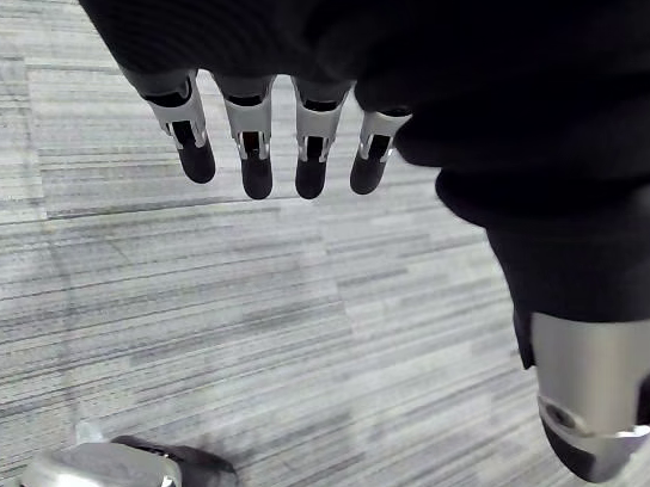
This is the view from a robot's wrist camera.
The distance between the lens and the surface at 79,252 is 55.3cm.
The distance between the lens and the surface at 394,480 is 61.4cm.
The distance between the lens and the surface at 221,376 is 56.9cm.
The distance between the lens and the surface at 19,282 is 51.3cm.
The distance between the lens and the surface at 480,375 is 75.8cm.
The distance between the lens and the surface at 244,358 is 59.1cm.
